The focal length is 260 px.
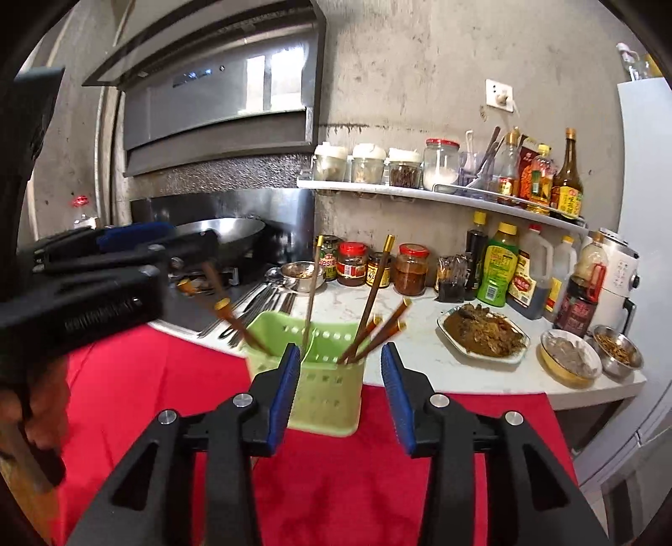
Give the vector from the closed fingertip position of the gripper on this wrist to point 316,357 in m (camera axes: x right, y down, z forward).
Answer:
(-0.031, 0.060, 0.213)

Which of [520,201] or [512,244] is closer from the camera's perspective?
[520,201]

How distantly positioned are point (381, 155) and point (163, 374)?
2.147ft

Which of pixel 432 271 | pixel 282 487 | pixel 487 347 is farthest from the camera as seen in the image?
pixel 432 271

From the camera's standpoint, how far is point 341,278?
0.741m

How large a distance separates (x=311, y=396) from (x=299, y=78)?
745 mm

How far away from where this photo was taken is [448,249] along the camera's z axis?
2.326 ft

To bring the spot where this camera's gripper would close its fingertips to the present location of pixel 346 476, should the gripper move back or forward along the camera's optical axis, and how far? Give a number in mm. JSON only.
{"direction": "forward", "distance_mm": 120}

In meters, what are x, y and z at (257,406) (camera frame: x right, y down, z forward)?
(-0.028, 0.042, 0.080)

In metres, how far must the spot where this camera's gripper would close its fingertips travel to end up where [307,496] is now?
0.226

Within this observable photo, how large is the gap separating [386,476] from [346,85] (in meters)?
0.862

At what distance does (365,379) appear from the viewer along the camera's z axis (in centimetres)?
41.2

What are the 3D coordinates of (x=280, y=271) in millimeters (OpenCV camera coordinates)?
(-171, -43, 742)

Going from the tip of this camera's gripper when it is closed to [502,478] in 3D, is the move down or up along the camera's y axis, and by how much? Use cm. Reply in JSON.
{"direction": "down", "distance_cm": 2.0}

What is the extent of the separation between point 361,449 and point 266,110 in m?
0.814

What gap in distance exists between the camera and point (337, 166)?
59.9 centimetres

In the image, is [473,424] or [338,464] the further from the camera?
[338,464]

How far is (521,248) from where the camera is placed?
0.603 m

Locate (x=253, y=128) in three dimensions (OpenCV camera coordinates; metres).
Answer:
(-0.258, -0.474, 0.640)

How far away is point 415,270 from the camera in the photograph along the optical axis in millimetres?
671

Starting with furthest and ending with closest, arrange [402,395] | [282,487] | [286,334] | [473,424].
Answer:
[286,334] → [282,487] → [402,395] → [473,424]

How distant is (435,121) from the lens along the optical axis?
56.7cm

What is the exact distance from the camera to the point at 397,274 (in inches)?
27.65

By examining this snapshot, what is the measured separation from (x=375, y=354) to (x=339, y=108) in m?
0.647

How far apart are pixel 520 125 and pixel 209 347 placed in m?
0.969

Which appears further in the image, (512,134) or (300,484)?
(512,134)

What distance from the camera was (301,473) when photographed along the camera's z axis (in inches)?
9.87
